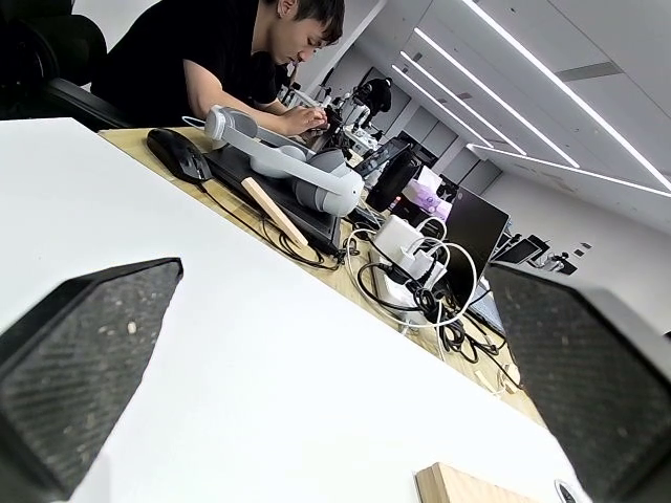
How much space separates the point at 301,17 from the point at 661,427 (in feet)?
3.406

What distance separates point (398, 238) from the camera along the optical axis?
1.892ft

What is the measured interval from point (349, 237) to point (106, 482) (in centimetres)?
54.6

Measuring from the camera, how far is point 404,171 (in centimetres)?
107.2

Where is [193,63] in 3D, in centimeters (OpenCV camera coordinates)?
(-34.3, -48.2, 77.4)

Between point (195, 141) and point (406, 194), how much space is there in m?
0.778

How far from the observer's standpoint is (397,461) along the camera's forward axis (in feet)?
0.916

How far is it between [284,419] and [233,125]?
0.483 metres

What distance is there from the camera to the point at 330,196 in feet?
1.780

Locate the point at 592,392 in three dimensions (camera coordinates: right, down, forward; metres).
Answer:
(0.046, 0.023, 0.056)

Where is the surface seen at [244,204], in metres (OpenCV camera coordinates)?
(-0.143, -0.090, 0.507)

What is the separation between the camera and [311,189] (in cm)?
54.8

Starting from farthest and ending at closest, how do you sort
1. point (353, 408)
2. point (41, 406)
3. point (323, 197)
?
point (323, 197) > point (353, 408) > point (41, 406)

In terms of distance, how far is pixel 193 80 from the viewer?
773 mm

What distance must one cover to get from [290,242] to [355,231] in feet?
0.815

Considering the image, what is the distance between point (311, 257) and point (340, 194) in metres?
0.122

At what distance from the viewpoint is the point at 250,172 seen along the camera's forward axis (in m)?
0.561

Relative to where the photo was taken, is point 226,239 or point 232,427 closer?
point 232,427

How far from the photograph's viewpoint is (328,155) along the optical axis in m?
0.566

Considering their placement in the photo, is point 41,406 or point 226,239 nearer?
point 41,406

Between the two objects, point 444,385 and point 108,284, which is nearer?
point 108,284

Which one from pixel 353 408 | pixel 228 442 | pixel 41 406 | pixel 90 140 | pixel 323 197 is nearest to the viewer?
pixel 41 406

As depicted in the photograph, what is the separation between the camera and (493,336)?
770 millimetres
